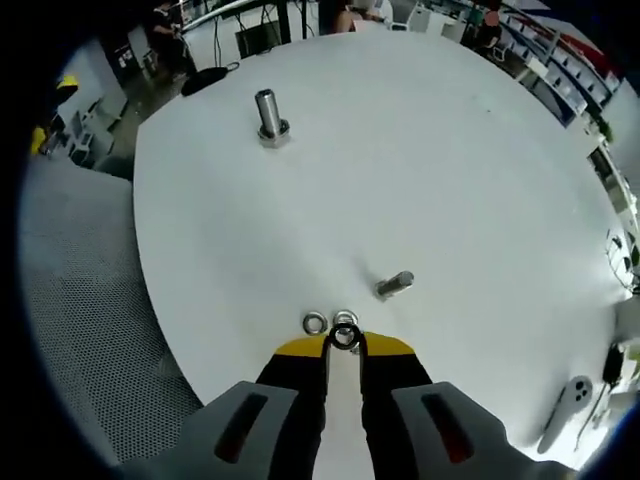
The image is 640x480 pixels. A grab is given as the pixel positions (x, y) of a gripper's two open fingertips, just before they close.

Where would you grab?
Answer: [[361, 263], [420, 307]]

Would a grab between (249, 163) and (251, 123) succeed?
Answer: No

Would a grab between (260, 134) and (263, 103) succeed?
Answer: Yes

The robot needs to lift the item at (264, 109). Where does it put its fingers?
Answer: [[251, 130], [289, 104]]

